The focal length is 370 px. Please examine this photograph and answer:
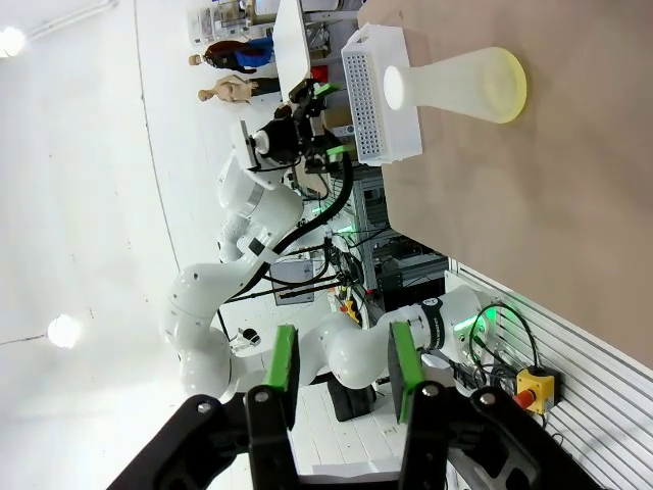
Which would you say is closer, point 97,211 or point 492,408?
point 492,408

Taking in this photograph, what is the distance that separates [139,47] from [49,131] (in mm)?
1535

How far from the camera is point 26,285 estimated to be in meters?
3.79

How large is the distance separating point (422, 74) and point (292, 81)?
1.84 metres

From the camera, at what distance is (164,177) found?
412.4 centimetres

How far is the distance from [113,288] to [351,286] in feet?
11.89

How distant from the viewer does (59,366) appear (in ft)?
12.77

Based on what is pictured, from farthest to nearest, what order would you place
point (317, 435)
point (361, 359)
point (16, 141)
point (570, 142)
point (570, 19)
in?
point (16, 141) > point (317, 435) > point (361, 359) > point (570, 142) > point (570, 19)

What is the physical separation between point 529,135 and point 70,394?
4.78m

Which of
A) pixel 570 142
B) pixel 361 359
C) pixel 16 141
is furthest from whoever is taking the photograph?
pixel 16 141

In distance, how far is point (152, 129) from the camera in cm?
393.6

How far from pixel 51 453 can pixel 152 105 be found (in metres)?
4.01

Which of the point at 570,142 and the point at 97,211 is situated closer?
the point at 570,142

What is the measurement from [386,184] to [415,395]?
88.4 cm

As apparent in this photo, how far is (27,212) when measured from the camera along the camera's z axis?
3616mm

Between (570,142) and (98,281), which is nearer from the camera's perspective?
(570,142)

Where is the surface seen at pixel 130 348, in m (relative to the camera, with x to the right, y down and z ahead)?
(-2.694, 1.293, 4.411)

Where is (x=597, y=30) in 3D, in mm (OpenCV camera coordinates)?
(265, -220, 247)

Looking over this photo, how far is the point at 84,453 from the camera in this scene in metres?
2.56

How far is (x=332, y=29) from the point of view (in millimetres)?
3508

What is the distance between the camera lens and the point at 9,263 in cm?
364.2

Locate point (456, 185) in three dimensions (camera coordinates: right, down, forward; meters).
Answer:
(0.221, -0.118, 0.612)

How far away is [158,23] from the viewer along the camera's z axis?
359.5 centimetres
